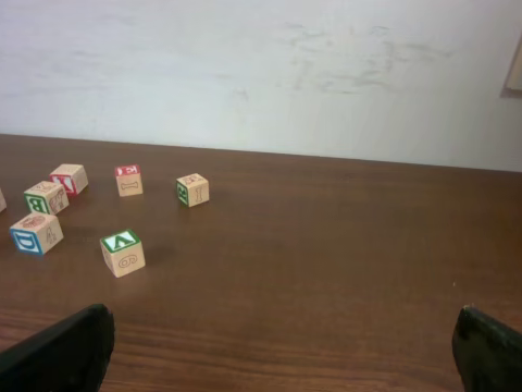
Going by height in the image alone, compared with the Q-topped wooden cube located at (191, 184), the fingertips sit lower.
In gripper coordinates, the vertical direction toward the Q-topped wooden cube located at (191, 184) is down.
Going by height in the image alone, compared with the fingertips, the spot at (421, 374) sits lower.
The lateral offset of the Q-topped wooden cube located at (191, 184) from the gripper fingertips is 117mm to the left.
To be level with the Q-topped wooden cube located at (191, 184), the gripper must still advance 341mm.
